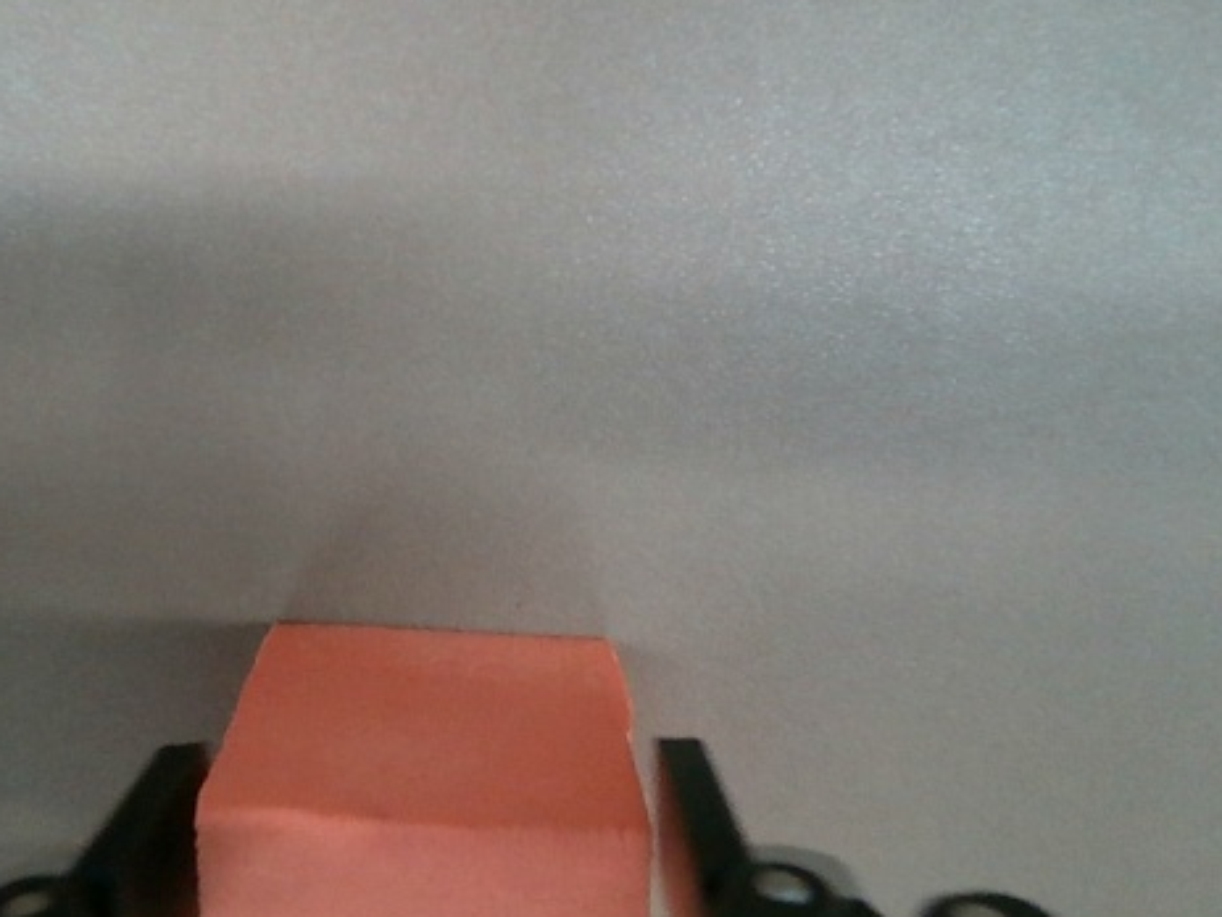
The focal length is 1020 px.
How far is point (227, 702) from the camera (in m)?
0.185
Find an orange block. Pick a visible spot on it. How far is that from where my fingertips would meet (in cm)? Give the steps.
Where the fingertips would meet: at (431, 778), depth ≈ 16.4 cm
Orange block: at (425, 831), depth ≈ 13.2 cm
Forward = object depth − fingertip depth = 13.2 − 16.4 = -3.2 cm
Right of the fingertips ≈ 0.1 cm
Down from the fingertips ≈ -0.5 cm
Total distance = √(forward² + right² + down²) = √((-3.2)² + 0.1² + (-0.5)²) = 3.2 cm
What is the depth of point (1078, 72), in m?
0.171
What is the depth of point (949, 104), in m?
0.171
